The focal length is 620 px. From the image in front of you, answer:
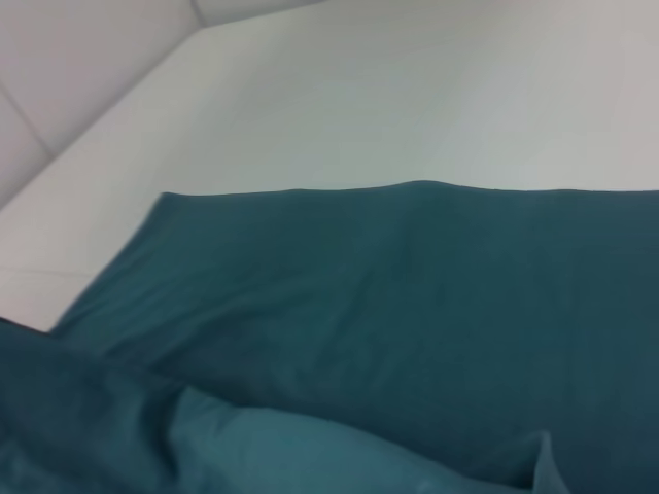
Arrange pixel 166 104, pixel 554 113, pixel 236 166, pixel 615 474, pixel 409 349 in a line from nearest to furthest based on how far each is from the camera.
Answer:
pixel 615 474 < pixel 409 349 < pixel 554 113 < pixel 236 166 < pixel 166 104

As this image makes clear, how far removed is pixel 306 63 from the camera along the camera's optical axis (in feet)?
2.776

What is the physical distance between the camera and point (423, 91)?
656 mm

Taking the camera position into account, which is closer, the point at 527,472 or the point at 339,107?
the point at 527,472

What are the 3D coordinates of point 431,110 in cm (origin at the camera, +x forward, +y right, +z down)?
(62.0, 9.5, -13.7)

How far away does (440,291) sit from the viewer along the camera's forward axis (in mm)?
429

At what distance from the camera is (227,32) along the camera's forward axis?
1.104 metres

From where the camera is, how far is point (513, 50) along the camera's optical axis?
0.644m

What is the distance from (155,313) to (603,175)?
1.236 feet

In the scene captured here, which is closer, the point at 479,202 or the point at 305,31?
the point at 479,202

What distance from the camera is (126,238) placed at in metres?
0.671

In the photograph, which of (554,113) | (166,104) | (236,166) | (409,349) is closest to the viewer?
(409,349)

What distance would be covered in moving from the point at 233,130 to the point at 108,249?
0.215 m

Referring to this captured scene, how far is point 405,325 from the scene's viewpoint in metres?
0.417

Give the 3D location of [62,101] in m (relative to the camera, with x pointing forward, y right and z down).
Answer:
(0.958, -0.417, -0.224)

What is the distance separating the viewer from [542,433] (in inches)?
12.73

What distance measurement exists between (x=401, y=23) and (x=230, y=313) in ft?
1.632

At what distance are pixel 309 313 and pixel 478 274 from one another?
126 mm

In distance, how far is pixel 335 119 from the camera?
0.687 metres

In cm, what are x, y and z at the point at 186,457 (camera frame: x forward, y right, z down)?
(37.8, -9.0, 12.6)

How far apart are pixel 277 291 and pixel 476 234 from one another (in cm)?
16.1

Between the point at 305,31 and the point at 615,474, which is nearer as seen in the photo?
the point at 615,474

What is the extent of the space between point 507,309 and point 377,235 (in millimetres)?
140
